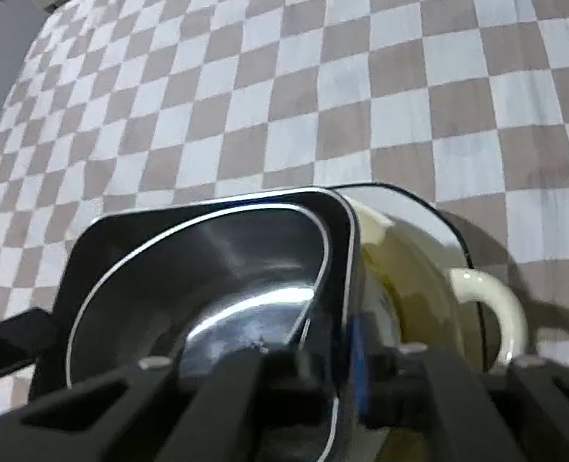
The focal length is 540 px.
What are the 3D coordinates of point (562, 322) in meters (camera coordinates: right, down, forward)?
(0.138, 0.048, 0.246)

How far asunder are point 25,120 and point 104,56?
0.143m

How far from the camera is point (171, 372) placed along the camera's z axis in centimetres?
8.8

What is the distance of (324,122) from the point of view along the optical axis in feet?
1.240

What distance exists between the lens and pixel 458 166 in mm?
312

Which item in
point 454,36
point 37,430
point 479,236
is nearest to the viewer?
point 37,430

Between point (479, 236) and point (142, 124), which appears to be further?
point (142, 124)

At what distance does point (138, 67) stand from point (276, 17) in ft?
0.553

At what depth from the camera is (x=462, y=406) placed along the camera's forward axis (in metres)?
0.074

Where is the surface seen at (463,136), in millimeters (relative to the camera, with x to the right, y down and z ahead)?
(109, -57, 318)

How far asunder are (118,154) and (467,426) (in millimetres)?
467

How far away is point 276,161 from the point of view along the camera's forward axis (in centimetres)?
38.6

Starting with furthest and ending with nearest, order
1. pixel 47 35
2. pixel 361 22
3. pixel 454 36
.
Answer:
pixel 47 35 → pixel 361 22 → pixel 454 36

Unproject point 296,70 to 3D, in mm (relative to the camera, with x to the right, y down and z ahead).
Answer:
(8, -126, 416)

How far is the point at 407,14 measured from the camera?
0.382m

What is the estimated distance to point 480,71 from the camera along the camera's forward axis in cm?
33.0

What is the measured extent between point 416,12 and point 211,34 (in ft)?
0.684

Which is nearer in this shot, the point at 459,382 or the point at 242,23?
the point at 459,382

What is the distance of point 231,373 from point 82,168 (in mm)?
471

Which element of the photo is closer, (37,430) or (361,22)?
(37,430)

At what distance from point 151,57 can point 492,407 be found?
53.1 cm

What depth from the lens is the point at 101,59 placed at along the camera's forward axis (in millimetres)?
590

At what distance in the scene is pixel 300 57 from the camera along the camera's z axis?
0.420 meters
